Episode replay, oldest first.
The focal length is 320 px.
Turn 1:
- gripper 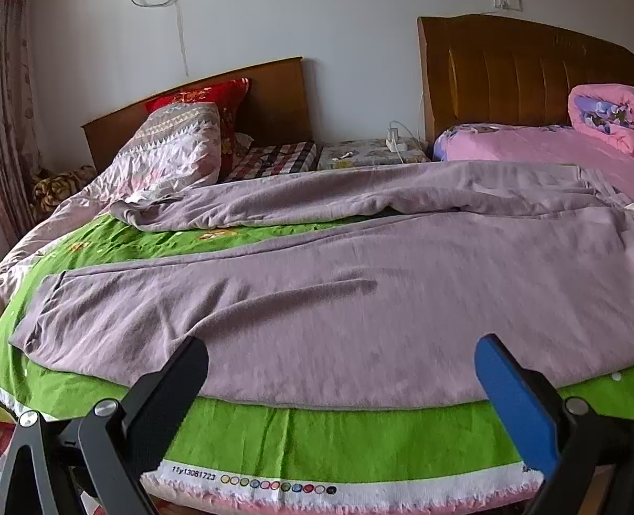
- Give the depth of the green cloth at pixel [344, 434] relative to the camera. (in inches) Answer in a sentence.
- The z-distance from the camera to the green cloth at pixel [344, 434] is 7.1 inches.
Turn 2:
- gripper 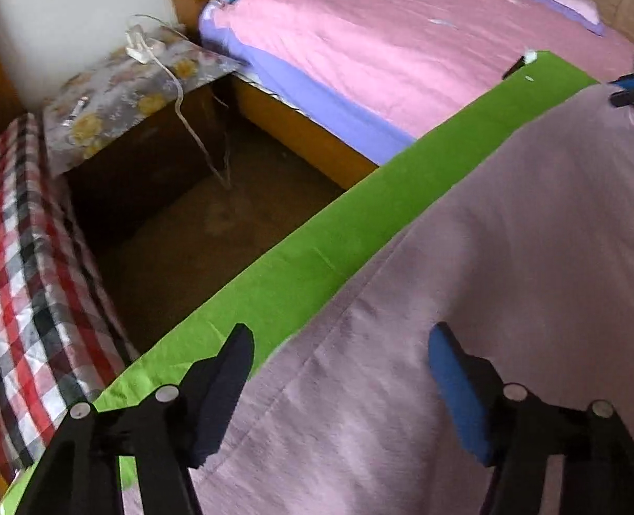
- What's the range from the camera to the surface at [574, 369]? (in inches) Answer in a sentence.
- The estimated depth of the surface at [574, 369] from the camera is 4.6 inches.
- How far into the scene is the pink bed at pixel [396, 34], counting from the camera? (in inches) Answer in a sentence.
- The distance from the camera to the pink bed at pixel [396, 34] is 18.9 inches.
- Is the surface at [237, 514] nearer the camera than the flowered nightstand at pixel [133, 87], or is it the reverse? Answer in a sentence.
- Of the flowered nightstand at pixel [133, 87] and the surface at [237, 514], the one nearer the lens is the surface at [237, 514].
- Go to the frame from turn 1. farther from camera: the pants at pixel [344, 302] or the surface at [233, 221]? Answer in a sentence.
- Of the pants at pixel [344, 302] and the surface at [233, 221], the camera is farther from the surface at [233, 221].
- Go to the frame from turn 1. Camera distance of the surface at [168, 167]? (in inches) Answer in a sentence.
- The range from the camera to the surface at [168, 167] is 46.3 inches.
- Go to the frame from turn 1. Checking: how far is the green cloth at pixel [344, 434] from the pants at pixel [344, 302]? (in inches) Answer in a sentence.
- The actual distance between the green cloth at pixel [344, 434] and the pants at pixel [344, 302] is close to 4.9 inches.
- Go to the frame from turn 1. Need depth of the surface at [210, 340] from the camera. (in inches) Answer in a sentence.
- The picture puts the surface at [210, 340] at a depth of 10.3 inches.
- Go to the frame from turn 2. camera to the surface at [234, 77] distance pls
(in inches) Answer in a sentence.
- Looking through the camera, the surface at [234, 77] is about 32.4 inches away.
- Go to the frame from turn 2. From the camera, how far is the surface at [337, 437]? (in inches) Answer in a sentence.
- The surface at [337, 437] lies at roughly 4.3 inches from the camera.
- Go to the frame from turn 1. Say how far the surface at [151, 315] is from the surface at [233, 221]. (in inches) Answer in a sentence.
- The real-world distance between the surface at [151, 315] and the surface at [233, 221] is approximately 7.7 inches.
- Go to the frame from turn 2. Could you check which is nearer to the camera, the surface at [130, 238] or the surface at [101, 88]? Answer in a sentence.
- Of the surface at [130, 238] and the surface at [101, 88], the lower depth value goes to the surface at [101, 88].
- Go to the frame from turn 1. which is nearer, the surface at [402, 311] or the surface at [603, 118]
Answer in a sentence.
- Between the surface at [402, 311] and the surface at [603, 118], the one closer to the camera is the surface at [402, 311].
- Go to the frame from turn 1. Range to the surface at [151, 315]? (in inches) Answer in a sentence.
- The surface at [151, 315] appears at a camera distance of 11.7 inches.
